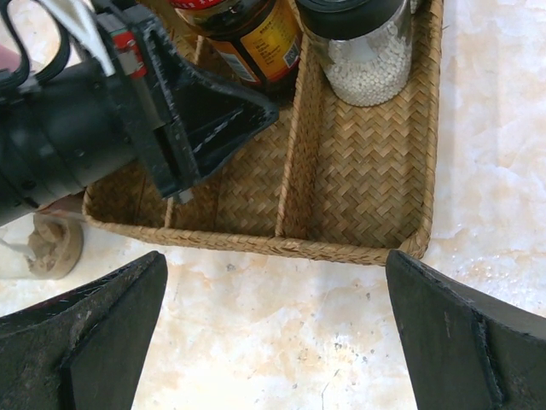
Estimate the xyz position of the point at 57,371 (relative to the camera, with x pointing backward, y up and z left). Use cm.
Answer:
(-7.8, -3.5, 4.5)

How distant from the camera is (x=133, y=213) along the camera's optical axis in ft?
1.113

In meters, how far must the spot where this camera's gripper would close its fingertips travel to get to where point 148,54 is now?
0.107

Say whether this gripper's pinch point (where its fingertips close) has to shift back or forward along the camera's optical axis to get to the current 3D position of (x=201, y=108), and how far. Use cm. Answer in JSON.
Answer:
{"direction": "forward", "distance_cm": 6.5}

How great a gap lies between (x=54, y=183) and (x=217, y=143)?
94 mm

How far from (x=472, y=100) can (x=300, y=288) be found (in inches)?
7.31

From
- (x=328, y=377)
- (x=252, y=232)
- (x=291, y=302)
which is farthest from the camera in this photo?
(x=252, y=232)

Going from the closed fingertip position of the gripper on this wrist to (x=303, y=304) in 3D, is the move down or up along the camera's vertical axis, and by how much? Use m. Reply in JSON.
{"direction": "down", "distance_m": 0.053}

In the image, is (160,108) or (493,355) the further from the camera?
(160,108)

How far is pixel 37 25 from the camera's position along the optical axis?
1.544 feet

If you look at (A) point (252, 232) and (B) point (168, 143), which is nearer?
(B) point (168, 143)

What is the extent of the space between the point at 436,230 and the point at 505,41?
0.483 feet

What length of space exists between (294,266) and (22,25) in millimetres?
481

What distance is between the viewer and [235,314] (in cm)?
29.4

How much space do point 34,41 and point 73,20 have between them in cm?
40.1

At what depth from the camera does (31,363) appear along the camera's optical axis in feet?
0.229

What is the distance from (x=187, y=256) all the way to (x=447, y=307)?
257mm

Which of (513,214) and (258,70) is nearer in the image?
(513,214)

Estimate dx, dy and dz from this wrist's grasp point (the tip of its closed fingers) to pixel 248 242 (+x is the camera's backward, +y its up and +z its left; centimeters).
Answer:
(-8.6, -0.2, 1.7)

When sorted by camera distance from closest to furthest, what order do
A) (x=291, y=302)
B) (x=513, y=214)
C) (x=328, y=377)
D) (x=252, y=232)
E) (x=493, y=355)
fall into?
1. (x=493, y=355)
2. (x=513, y=214)
3. (x=328, y=377)
4. (x=291, y=302)
5. (x=252, y=232)

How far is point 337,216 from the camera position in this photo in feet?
0.915

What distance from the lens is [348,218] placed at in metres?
0.276

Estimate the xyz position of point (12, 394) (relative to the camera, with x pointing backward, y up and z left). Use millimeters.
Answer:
(-65, -33, 45)

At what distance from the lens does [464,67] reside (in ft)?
0.875

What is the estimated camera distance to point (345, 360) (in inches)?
10.07

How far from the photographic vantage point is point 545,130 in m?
0.239

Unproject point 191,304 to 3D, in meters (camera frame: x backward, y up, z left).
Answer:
(-0.310, -0.083, 0.068)
